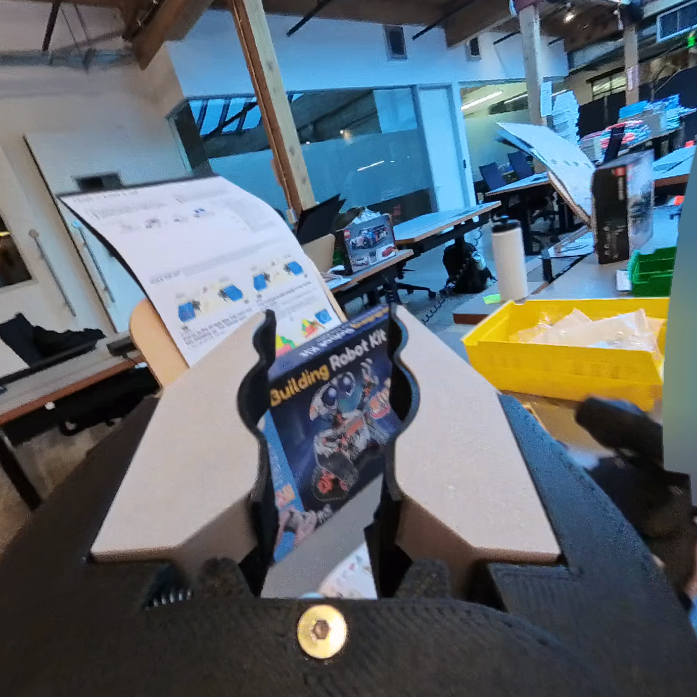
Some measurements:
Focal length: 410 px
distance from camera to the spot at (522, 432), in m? 0.085 metres from the camera.
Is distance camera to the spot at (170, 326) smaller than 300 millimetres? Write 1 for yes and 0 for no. 0
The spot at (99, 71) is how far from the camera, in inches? I'd estimate 155.2 inches.
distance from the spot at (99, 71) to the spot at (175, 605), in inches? That's roughly 211.0 inches.
